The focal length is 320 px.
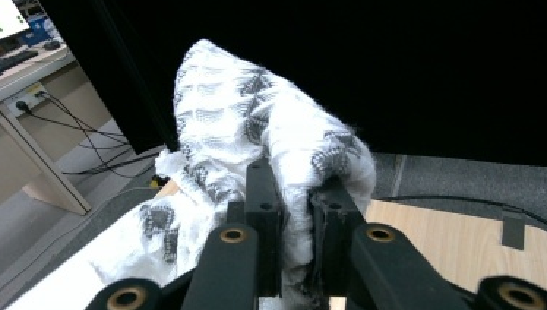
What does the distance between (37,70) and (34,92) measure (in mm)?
97

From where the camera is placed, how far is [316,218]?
3.30 inches

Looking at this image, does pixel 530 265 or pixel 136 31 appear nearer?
pixel 530 265

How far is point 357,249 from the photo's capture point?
0.069m

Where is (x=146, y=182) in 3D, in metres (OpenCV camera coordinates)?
(-0.708, 0.152, 1.745)

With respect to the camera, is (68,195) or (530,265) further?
(68,195)

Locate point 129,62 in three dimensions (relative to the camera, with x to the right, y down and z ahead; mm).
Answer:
(-619, -399, 1347)

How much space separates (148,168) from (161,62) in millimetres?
727

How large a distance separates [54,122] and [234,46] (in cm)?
96.4

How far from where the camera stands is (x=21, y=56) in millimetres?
1481

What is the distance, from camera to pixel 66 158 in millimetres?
2113

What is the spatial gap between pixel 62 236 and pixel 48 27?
1.134 m

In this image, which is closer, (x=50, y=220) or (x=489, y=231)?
(x=489, y=231)

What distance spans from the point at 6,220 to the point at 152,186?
0.944 metres

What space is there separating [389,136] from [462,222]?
2.663ft

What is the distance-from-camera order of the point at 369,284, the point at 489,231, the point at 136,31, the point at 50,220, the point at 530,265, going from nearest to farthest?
the point at 369,284 → the point at 530,265 → the point at 489,231 → the point at 136,31 → the point at 50,220

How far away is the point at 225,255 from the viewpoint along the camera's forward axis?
6.2cm

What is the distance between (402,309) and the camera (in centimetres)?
5.0

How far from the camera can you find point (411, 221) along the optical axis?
442mm

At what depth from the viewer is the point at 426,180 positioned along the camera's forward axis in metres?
1.286

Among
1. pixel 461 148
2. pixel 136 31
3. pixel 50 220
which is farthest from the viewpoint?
pixel 50 220

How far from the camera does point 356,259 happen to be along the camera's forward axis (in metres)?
0.069

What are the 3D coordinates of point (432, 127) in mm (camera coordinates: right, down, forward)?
(543, -92, 1108)
